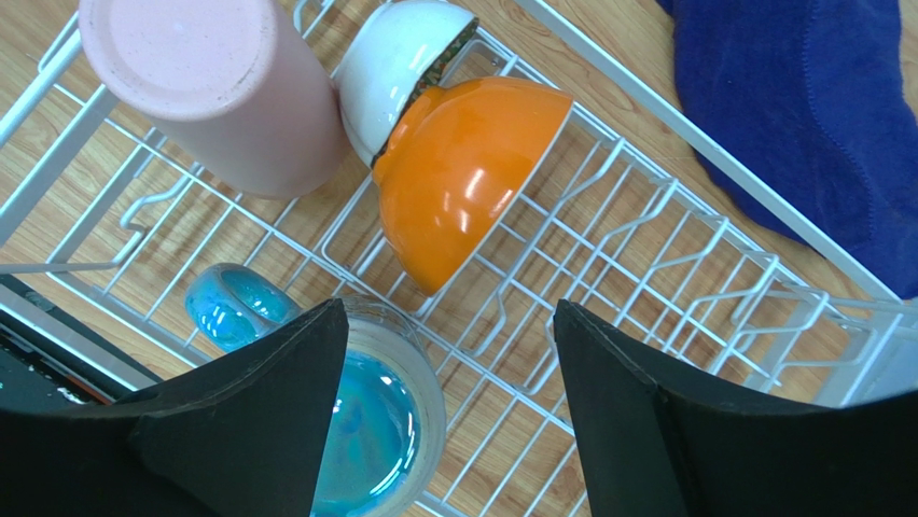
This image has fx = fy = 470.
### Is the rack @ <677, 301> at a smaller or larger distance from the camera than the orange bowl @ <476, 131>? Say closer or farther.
farther

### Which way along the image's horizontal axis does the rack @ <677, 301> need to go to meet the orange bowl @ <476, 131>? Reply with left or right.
left

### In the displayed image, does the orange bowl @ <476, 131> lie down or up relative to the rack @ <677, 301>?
up

